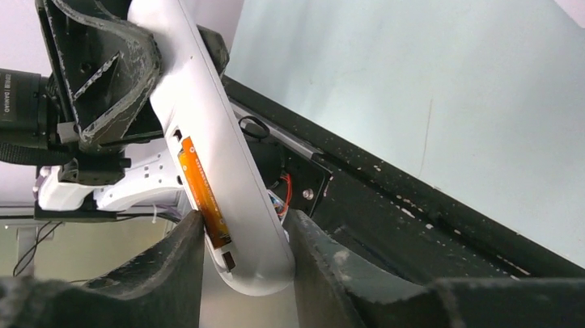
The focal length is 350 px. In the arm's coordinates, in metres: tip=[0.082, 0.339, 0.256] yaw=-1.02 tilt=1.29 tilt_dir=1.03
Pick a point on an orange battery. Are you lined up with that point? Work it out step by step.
Orange battery: pixel (196, 178)
Where the gripper would land if lowered straight down: (504, 222)
Offset right in the image ≈ -0.002 m
Offset up in the image ≈ 0.016 m
Image right, in the arm's axes = (cos(yaw), sin(yaw)) = (cos(-1.02), sin(-1.02)) = (0.523, -0.852)
Image up, in the arm's axes = (-sin(yaw), cos(yaw)) = (0.852, 0.523)
Move = offset right × image right + offset up × image up = -0.002 × (0.523, -0.852) + 0.016 × (0.852, 0.523) = (0.013, 0.010) m
Target = tip + move = (0.082, 0.339) + (0.013, 0.010) = (0.095, 0.349) m
Length of the move = √(0.013² + 0.010²) = 0.016 m
Lined up (within 0.02 m)? 0.016 < 0.02, so yes
